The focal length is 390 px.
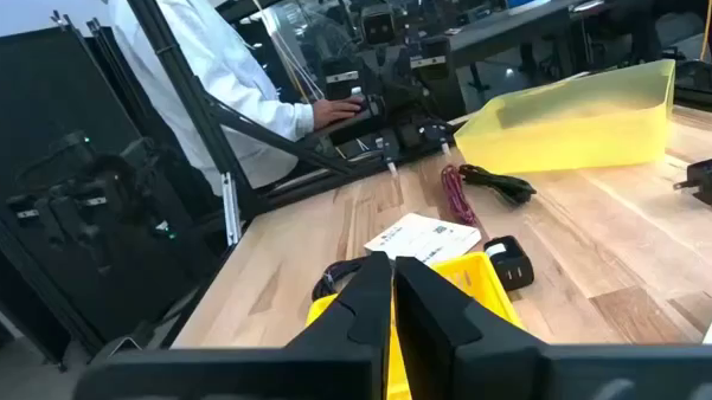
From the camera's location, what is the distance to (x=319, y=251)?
0.568m

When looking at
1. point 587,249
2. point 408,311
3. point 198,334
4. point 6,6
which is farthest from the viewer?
point 6,6

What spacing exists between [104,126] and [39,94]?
0.349 m

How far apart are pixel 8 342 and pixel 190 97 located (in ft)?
13.844

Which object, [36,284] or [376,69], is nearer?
[376,69]

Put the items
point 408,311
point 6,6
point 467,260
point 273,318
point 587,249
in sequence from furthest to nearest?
point 6,6, point 273,318, point 587,249, point 467,260, point 408,311

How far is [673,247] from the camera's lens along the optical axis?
31.9 cm

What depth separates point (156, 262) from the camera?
246.7 cm

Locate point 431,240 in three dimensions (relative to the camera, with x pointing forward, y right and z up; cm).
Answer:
(46.0, 9.1, -4.9)

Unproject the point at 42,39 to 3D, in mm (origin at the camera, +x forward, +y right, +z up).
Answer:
(2218, -1822, 931)

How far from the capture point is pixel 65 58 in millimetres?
2294

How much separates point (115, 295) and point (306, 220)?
229.5cm

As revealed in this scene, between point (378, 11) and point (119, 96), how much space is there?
2565 mm

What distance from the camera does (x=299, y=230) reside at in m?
0.675

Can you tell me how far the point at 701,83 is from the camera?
0.561 m

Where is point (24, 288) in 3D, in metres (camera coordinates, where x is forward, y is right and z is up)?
(2.464, -2.145, -0.571)

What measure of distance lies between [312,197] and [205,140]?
242mm

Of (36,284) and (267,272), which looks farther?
(36,284)

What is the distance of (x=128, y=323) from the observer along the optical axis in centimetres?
247.1

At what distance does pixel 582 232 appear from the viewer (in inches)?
15.03

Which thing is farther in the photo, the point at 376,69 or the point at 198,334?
the point at 376,69

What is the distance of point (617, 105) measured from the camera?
585mm

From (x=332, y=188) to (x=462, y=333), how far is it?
752 millimetres
